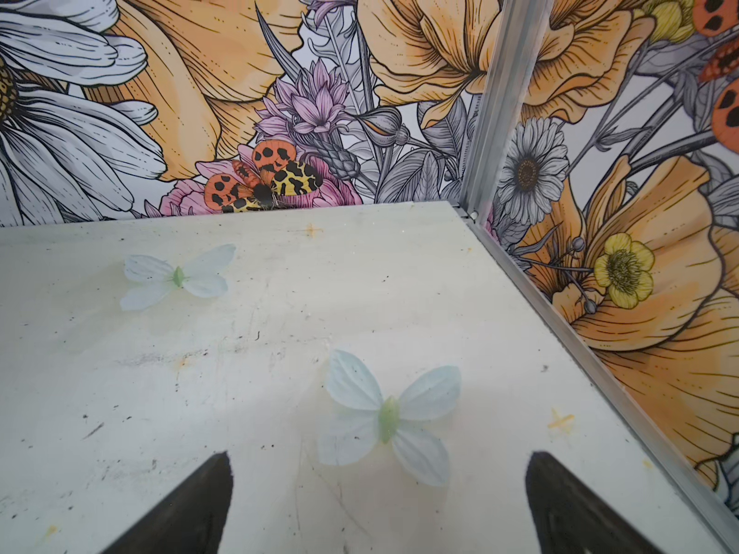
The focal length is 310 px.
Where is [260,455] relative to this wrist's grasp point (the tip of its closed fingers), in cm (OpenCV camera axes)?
(-7.1, 4.8, 9.7)

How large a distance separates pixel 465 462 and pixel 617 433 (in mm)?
114

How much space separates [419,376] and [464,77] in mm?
366

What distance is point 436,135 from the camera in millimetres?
441

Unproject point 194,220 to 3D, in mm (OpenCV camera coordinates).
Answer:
(-206, -61, 377)

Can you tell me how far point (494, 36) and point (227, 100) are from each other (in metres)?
0.326

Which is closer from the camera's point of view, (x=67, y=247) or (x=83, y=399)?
(x=83, y=399)

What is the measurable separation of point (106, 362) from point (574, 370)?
360 millimetres

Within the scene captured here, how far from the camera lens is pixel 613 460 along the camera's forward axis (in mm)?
194

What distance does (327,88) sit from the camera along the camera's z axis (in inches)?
14.86

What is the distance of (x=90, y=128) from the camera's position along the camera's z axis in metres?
0.346

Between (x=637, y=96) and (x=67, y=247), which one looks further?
(x=67, y=247)

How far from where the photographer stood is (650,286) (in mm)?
267

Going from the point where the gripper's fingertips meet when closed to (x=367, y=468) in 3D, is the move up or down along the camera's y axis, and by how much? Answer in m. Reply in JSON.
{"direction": "down", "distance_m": 0.055}

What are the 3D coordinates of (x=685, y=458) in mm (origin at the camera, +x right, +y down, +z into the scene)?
(271, 145, 250)

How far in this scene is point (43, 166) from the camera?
35.6 centimetres

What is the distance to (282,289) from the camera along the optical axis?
0.300 metres

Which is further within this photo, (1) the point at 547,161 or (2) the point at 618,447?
(1) the point at 547,161

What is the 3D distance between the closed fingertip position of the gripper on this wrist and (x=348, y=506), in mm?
103

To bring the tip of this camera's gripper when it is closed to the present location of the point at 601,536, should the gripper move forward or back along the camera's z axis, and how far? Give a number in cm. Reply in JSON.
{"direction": "back", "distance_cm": 3.2}

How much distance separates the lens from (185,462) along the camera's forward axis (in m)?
0.185

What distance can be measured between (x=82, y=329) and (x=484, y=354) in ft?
1.073

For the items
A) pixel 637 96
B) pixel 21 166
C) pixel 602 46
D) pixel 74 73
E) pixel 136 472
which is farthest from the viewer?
pixel 21 166

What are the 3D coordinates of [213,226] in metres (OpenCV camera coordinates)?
(-0.181, -0.053, 0.370)

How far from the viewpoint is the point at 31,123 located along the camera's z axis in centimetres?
33.3

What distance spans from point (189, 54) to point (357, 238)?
0.241 m

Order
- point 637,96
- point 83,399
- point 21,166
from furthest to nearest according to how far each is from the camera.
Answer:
point 21,166, point 637,96, point 83,399
